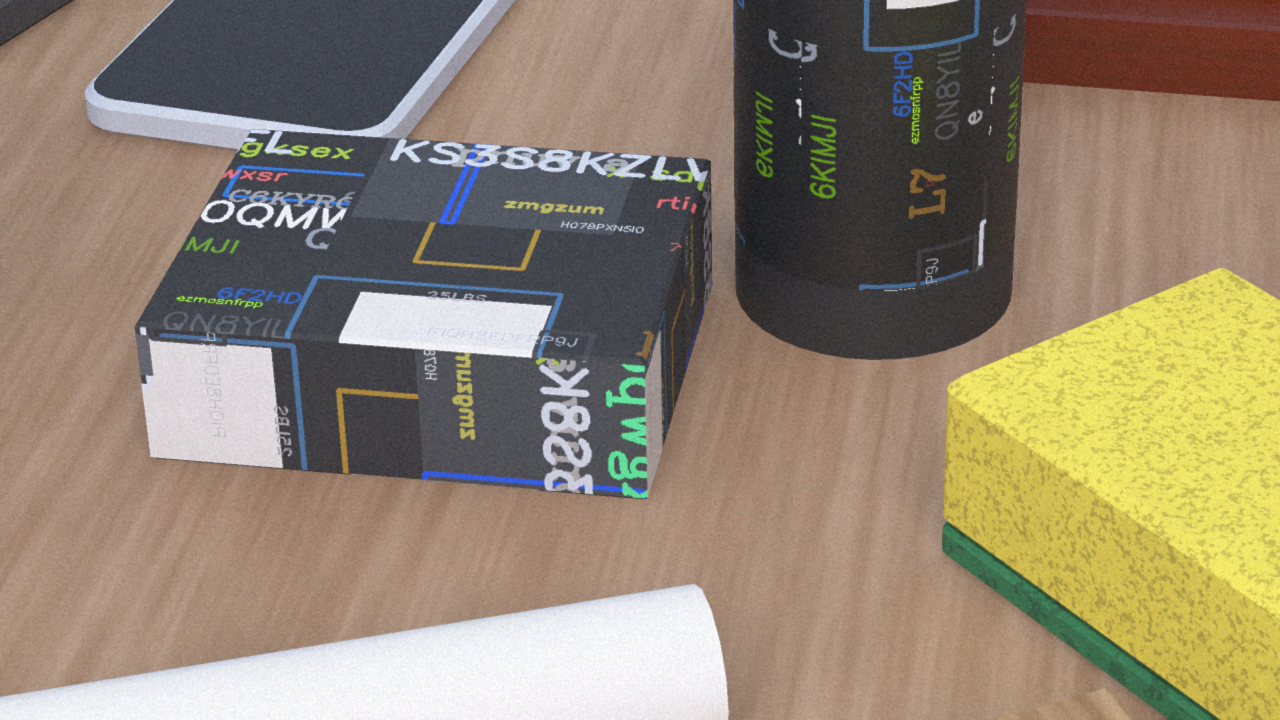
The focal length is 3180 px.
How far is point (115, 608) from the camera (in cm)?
52.8
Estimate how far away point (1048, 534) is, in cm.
50.7
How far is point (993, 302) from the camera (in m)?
0.594
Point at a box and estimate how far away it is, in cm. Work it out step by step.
Position in the image: (432, 313)
Endpoints: (158, 286), (697, 331)
Apparent size = √((697 - 158)² + (331 - 286)²) = 541 px
True size ≈ 9.9 cm
Depth = focal length × true size / apparent size = 3180 × 9.9 / 541 = 58.2 cm
